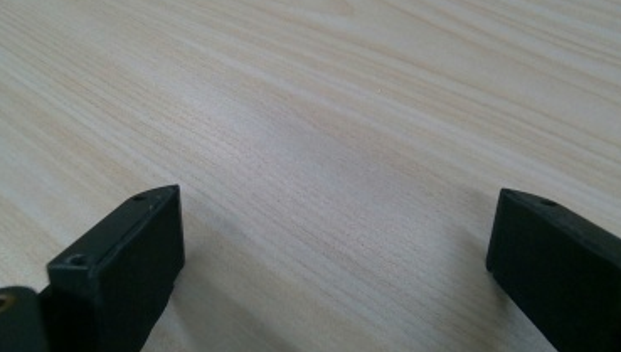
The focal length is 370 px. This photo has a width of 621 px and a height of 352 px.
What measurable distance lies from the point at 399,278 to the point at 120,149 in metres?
0.10

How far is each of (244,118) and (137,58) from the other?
0.170 ft

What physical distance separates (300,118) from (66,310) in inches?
3.52

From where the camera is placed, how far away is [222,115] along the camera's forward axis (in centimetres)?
12.5

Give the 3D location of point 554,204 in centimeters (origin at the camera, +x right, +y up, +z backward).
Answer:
(5.0, -0.6, -7.6)

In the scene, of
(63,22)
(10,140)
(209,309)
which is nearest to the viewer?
(209,309)

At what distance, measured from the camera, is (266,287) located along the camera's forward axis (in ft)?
0.33

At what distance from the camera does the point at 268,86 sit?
0.434ft

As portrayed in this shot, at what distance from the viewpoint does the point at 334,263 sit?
103 millimetres

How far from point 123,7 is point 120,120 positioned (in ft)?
0.20

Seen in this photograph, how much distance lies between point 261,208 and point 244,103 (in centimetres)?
4.0

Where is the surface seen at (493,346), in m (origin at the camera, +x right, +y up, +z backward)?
(0.047, -0.043, -0.094)

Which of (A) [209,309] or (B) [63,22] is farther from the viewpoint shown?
(B) [63,22]

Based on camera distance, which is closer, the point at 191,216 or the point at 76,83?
the point at 191,216

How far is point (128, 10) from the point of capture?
150 mm

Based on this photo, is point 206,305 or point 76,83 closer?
point 206,305

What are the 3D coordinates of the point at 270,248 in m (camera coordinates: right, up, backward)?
(-0.012, -0.021, -0.104)

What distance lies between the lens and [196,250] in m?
0.10

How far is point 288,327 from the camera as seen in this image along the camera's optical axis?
3.70 inches

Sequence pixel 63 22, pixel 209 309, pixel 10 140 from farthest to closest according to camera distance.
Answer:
pixel 63 22 → pixel 10 140 → pixel 209 309

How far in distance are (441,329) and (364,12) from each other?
122 millimetres

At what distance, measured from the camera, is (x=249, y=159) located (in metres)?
0.12

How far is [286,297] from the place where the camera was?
9.8cm
